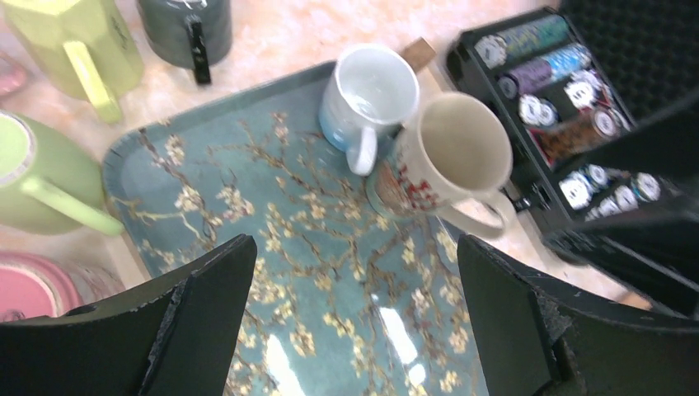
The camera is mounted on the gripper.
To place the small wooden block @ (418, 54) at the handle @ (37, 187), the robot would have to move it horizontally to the left in the image.
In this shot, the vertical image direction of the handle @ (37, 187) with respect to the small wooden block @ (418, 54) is down.
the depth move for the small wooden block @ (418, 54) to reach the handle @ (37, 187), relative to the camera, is closer
